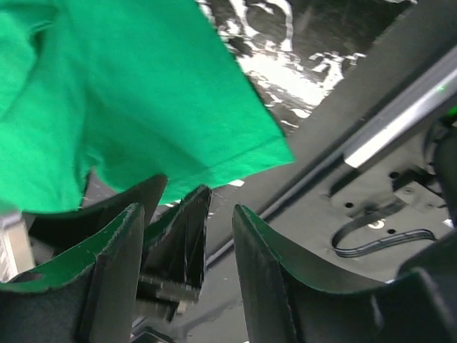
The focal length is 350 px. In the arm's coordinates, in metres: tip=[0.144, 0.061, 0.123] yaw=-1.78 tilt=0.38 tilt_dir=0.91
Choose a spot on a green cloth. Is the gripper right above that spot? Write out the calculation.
Green cloth: pixel (56, 66)
Going straight down, the gripper lands at: (245, 92)
Error right in the image ≈ -0.144 m
Error up in the image ≈ 0.003 m
Image right, in the arm's axes = (cos(yaw), sin(yaw)) = (cos(-1.78), sin(-1.78)) = (-0.208, -0.978)
Image up, in the arm's axes = (-sin(yaw), cos(yaw)) = (0.978, -0.208)
Move = error right * image right + error up * image up = -0.144 * (-0.208, -0.978) + 0.003 * (0.978, -0.208) = (0.033, 0.140) m
Goal = tip + move = (0.144, 0.061) + (0.033, 0.140) = (0.177, 0.201) m
Distance to move = sqrt(0.033^2 + 0.140^2) = 0.144 m
Lined up (within 0.02 m)? 0.144 >= 0.02, so no
